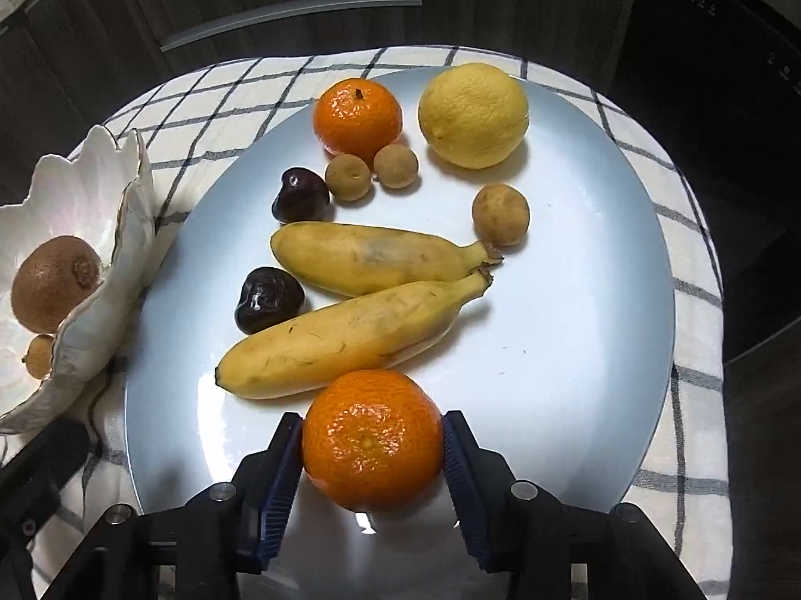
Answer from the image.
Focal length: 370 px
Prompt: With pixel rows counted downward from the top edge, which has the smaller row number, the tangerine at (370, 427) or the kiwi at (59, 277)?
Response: the kiwi

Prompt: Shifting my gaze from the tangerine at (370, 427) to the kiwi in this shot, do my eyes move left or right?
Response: left

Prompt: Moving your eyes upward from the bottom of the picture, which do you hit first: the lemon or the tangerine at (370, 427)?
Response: the tangerine

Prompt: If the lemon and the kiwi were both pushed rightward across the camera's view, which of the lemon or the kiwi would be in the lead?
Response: the lemon

